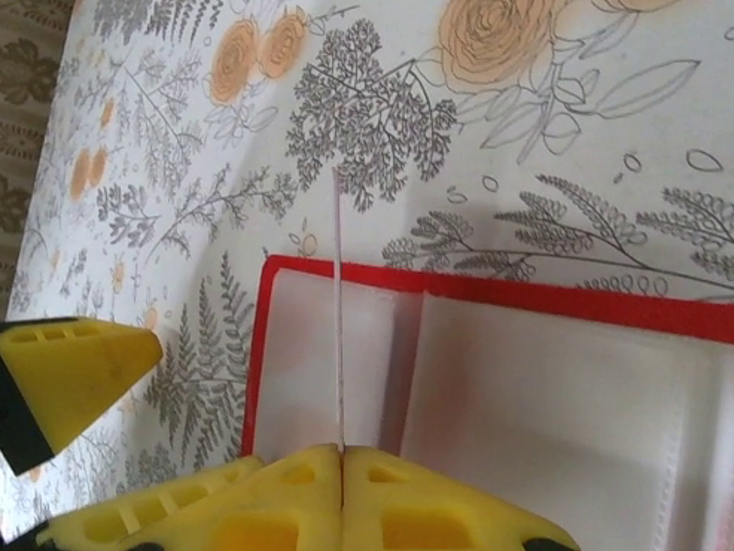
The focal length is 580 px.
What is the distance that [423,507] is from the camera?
0.073 m

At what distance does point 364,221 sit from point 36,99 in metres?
0.555

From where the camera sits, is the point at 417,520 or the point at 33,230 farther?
the point at 33,230

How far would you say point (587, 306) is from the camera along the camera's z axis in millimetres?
120

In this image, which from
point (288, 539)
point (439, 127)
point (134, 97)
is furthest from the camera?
point (134, 97)

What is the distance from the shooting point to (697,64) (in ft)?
0.375

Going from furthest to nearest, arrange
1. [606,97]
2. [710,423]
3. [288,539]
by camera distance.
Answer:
[606,97]
[710,423]
[288,539]

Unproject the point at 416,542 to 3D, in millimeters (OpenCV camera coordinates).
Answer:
(6, 33, 74)

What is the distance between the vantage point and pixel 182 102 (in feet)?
0.972

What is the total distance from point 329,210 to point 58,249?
31.8 cm

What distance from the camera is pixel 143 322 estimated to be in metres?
0.288

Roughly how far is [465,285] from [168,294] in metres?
0.174

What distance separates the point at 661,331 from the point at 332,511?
0.235 ft

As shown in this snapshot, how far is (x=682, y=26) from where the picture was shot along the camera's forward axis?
118mm

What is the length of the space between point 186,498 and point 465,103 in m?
0.131

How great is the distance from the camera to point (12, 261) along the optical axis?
0.583 m

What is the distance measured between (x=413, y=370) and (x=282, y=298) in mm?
61

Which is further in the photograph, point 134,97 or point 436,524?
point 134,97

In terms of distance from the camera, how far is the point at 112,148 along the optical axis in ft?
1.208

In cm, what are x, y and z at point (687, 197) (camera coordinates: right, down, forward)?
(6.1, -1.5, 11.3)

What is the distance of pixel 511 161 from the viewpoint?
0.468 feet

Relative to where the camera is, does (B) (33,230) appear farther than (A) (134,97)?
Yes

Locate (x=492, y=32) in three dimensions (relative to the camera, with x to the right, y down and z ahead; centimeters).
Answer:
(3.3, -6.4, 15.3)
